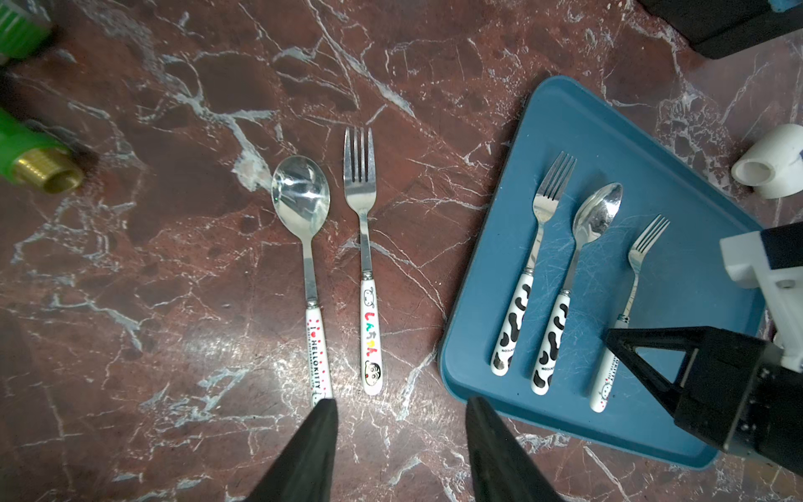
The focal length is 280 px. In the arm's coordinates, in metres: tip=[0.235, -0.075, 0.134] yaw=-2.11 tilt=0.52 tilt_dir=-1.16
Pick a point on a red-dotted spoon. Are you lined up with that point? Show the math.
Red-dotted spoon: pixel (305, 236)
Going straight down, the gripper lands at: (349, 313)
Gap right in the picture ≈ -0.030 m
Gap up in the picture ≈ 0.054 m
Picture right, in the arm's axes = (cos(yaw), sin(yaw)) = (cos(-2.11), sin(-2.11)) = (-0.513, -0.858)
Picture up, in the arm's axes = (-sin(yaw), cos(yaw)) = (0.858, -0.513)
Move = gap right × picture right + gap up × picture up = -0.030 × (-0.513, -0.858) + 0.054 × (0.858, -0.513) = (0.062, -0.002) m
Target = tip + move = (0.235, -0.075) + (0.062, -0.002) = (0.297, -0.077) m
Length of the move = √(0.062² + (-0.002)²) = 0.062 m
Lined up (within 0.02 m)? 0.062 ≥ 0.02, so no
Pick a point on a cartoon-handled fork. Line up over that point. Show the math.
Cartoon-handled fork: pixel (364, 259)
Going straight down, the gripper lands at: (349, 313)
Gap right in the picture ≈ 0.010 m
Gap up in the picture ≈ 0.038 m
Picture right, in the arm's axes = (cos(yaw), sin(yaw)) = (cos(-2.11), sin(-2.11)) = (-0.513, -0.858)
Picture up, in the arm's axes = (-sin(yaw), cos(yaw)) = (0.858, -0.513)
Move = gap right × picture right + gap up × picture up = 0.010 × (-0.513, -0.858) + 0.038 × (0.858, -0.513) = (0.027, -0.028) m
Target = tip + move = (0.235, -0.075) + (0.027, -0.028) = (0.262, -0.103) m
Length of the move = √(0.027² + (-0.028)²) = 0.039 m
Lined up to begin with (within 0.02 m)? 0.039 ≥ 0.02, so no
